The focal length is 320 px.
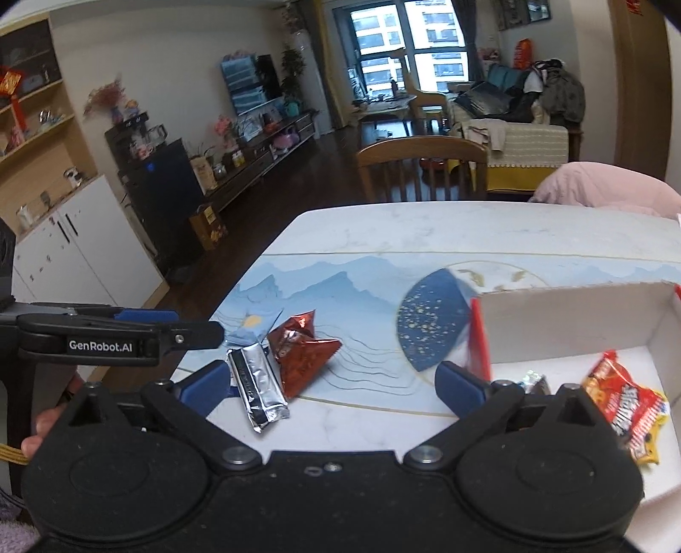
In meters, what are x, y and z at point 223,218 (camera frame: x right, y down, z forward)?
(-1.018, -0.661, 2.743)

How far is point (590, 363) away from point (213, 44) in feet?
12.756

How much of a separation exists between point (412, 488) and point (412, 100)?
13.632 feet

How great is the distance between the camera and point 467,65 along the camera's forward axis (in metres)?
3.444

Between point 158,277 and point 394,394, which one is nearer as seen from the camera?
point 394,394

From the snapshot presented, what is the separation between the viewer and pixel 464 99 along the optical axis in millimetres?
2103

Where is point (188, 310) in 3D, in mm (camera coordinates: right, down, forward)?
(-906, 126, 1828)

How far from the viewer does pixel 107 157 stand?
174.4 centimetres

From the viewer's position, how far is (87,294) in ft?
4.809

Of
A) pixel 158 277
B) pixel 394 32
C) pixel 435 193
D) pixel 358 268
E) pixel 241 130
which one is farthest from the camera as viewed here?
pixel 394 32

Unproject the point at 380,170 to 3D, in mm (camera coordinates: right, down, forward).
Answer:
(433, -1139, 2856)

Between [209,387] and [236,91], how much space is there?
150.71 inches

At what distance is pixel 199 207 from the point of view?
2256 mm

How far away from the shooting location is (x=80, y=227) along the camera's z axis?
1.384 metres

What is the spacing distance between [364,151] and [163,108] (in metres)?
2.291

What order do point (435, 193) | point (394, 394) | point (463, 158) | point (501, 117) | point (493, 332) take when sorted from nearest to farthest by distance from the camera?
point (493, 332) < point (394, 394) < point (463, 158) < point (501, 117) < point (435, 193)

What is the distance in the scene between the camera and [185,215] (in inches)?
86.40

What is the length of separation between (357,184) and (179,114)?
1.799 m

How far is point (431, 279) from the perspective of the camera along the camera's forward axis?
46.4 cm

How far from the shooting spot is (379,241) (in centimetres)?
57.4

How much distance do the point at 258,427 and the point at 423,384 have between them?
191mm

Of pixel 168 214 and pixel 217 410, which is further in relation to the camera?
pixel 168 214

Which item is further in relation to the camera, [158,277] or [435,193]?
[435,193]
